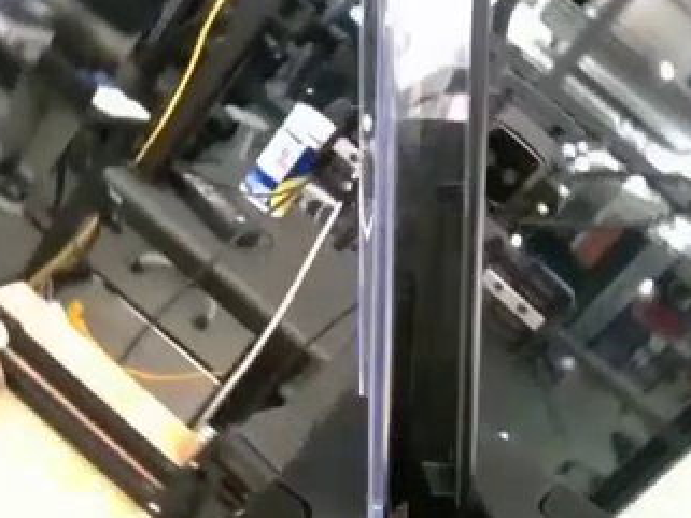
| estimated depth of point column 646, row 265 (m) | 3.8 |
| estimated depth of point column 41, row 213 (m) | 3.1 |
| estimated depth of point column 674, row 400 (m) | 3.8 |
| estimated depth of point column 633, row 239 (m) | 3.8 |
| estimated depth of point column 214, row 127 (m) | 1.2 |
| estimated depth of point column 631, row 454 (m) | 3.9 |
